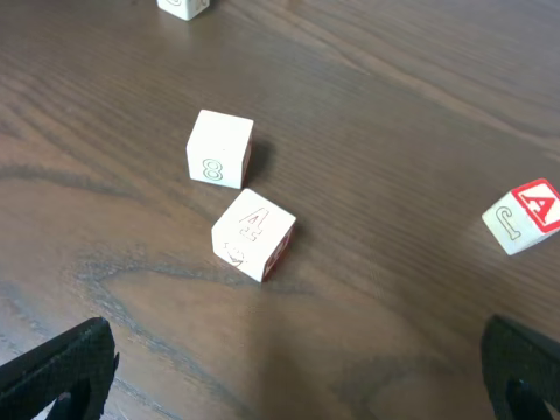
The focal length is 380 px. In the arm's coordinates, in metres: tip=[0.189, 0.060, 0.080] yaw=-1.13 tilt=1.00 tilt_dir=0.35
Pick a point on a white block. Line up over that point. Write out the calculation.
White block: at (218, 147)
Spot straight below the gripper: (264, 390)
Offset right in the picture ≈ -0.032 m
Offset up in the picture ≈ 0.110 m
Picture right, in the arm's axes = (cos(yaw), sin(yaw)) = (cos(-1.13), sin(-1.13)) = (0.427, -0.904)
Picture up, in the arm's axes = (-sin(yaw), cos(yaw)) = (0.904, 0.427)
Move = offset right × picture right + offset up × picture up = -0.032 × (0.427, -0.904) + 0.110 × (0.904, 0.427) = (0.086, 0.076) m
Target = tip + move = (0.189, 0.060) + (0.086, 0.076) = (0.275, 0.136) m
Distance to move = √(0.086² + 0.076²) = 0.115 m
Lined up before moving (within 0.02 m)? 0.115 ≥ 0.02, so no
